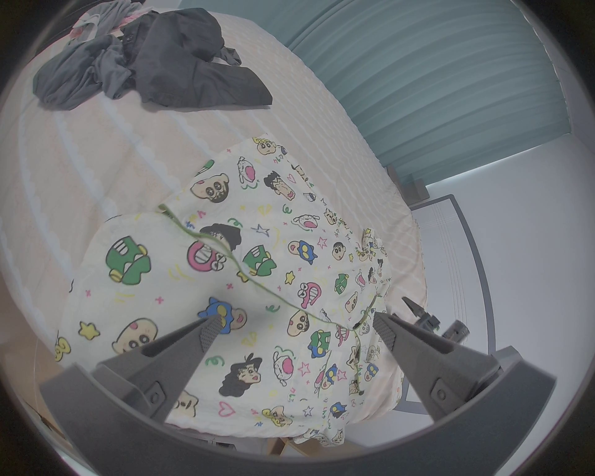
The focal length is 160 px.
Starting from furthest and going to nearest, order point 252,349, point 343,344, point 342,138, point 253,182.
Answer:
point 342,138, point 343,344, point 253,182, point 252,349

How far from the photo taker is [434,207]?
1068 mm

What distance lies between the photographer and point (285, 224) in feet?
0.878

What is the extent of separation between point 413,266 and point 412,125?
122.9 cm

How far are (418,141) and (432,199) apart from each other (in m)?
0.528

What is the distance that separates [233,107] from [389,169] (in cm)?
155.6

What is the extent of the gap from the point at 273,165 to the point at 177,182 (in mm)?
175

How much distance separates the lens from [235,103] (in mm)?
248

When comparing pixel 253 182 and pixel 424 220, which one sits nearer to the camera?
pixel 253 182

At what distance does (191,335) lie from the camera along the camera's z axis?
2.35 inches

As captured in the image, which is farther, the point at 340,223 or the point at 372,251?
the point at 372,251

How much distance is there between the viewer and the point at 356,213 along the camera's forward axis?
0.481m

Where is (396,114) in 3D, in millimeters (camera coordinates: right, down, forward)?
(812, -1012, 975)

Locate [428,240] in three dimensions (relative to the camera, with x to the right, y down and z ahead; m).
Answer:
(0.946, 0.014, 0.953)

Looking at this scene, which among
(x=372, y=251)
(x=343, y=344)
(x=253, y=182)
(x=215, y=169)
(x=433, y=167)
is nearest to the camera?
(x=215, y=169)

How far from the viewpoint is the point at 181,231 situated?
15.1 cm

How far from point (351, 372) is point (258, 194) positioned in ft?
1.316

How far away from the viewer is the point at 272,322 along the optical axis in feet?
0.661

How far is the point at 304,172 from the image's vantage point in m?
0.348

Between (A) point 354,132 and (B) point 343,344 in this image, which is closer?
(B) point 343,344

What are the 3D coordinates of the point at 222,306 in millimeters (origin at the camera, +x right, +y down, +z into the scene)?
(-84, 76, 164)

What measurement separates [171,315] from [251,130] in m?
0.323

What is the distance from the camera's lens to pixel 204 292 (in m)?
0.155
